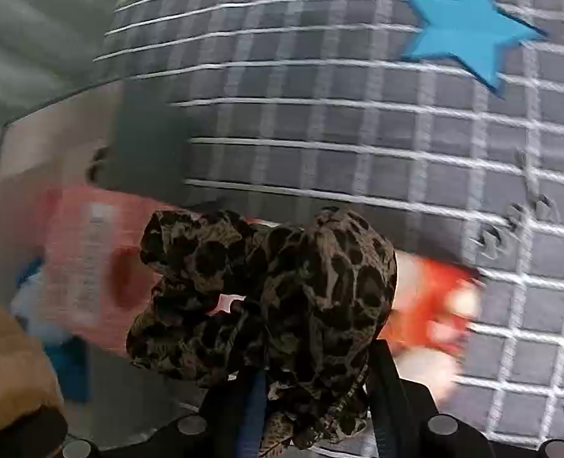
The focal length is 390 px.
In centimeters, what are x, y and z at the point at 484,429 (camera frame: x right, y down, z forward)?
(14.6, 14.7, 22.8)

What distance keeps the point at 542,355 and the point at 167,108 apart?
1.183 ft

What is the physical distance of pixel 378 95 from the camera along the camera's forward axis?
0.294m

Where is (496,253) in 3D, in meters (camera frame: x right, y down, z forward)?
(0.153, 0.016, 0.246)

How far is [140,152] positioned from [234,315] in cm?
22.6

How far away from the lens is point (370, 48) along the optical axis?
0.302 metres

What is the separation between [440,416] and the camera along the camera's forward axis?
7.6 centimetres

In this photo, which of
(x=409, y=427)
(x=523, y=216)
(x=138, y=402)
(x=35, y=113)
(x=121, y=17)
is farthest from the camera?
(x=121, y=17)

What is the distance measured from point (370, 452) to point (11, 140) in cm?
46.7

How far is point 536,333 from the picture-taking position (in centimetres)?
22.7

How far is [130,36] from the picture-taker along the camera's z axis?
1.367ft

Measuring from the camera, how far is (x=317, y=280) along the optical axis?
0.088m

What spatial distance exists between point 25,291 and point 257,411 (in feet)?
1.057

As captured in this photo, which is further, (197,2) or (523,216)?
(197,2)

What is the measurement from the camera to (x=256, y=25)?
0.348 m

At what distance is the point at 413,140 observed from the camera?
0.916 feet

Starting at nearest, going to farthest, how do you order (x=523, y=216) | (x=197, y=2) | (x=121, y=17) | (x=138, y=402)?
1. (x=523, y=216)
2. (x=138, y=402)
3. (x=197, y=2)
4. (x=121, y=17)

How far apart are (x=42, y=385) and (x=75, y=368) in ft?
0.850

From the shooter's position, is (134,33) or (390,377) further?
(134,33)

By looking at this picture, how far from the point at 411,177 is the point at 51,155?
407 mm

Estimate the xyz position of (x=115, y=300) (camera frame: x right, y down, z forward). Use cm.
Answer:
(-8.1, 3.3, 17.4)

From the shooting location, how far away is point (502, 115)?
0.837 ft

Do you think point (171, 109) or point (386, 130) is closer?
point (386, 130)
